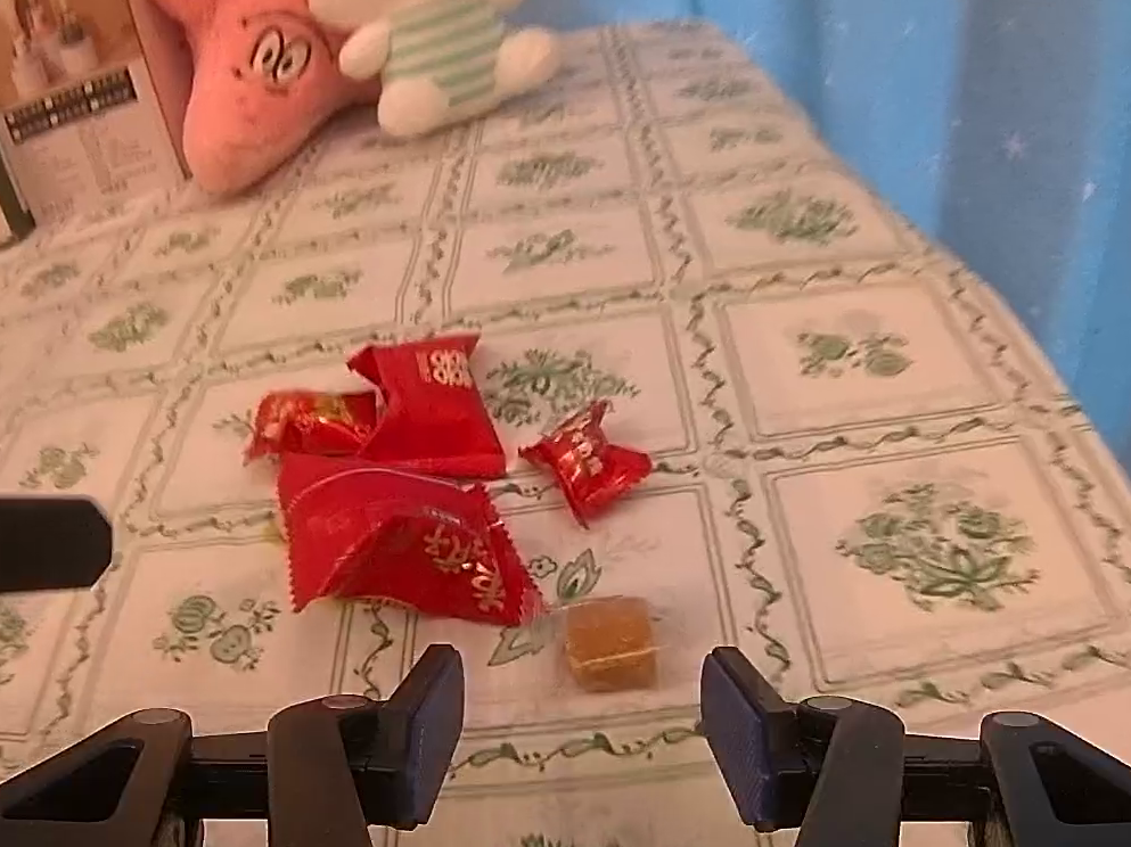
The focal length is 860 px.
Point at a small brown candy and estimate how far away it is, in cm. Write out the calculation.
Position in the image: (611, 648)
Edge pixels: (606, 596), (614, 689)
Apparent span = √((614 − 606)² + (689 − 596)²) = 93 px
Actual span ≈ 2.3 cm
Depth = focal length × actual span ÷ apparent span = 860 × 2.3 ÷ 93 = 21.3 cm
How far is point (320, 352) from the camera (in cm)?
32.0
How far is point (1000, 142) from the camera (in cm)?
65.8
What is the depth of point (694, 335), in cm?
29.5
